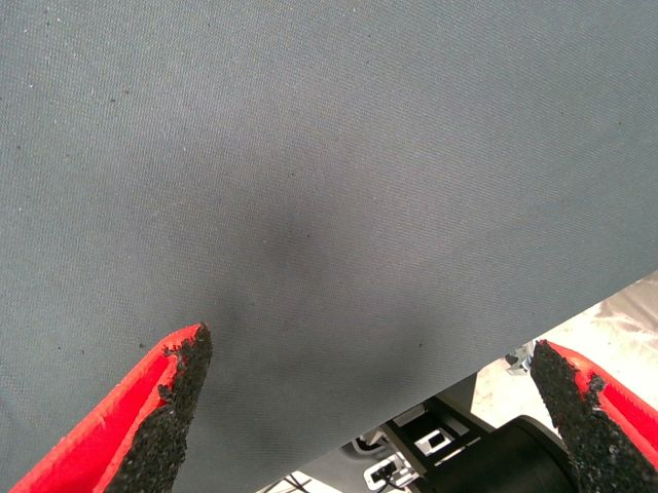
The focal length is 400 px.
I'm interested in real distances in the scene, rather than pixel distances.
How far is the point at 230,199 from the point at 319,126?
41 millimetres

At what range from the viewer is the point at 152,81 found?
0.124 metres

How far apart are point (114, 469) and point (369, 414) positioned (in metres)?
0.128

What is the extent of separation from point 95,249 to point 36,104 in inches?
1.79

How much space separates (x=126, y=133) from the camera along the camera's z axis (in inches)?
4.91

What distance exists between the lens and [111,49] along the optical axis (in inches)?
4.68

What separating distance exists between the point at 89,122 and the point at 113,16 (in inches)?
1.26

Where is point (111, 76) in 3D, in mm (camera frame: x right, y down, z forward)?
(-68, -53, 120)

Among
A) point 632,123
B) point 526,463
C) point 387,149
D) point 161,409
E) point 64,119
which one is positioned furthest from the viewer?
point 526,463

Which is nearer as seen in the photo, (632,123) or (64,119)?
(64,119)

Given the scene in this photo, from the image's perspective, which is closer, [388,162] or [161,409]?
[161,409]

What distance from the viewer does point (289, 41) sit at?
134mm

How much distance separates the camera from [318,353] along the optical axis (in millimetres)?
160

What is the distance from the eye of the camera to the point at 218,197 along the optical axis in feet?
0.449

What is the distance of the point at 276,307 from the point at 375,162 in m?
0.066

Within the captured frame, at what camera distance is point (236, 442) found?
156 mm

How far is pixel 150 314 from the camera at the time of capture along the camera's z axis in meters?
0.137

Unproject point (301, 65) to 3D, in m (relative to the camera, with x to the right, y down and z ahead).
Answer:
(-0.012, -0.064, 0.136)

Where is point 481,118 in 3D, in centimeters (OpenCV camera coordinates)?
(5.9, -5.4, 16.1)

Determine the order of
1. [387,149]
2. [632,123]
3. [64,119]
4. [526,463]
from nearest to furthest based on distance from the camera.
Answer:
[64,119], [387,149], [632,123], [526,463]

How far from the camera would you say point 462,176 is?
164mm

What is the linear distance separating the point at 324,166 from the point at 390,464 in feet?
2.856

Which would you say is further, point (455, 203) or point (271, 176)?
point (455, 203)
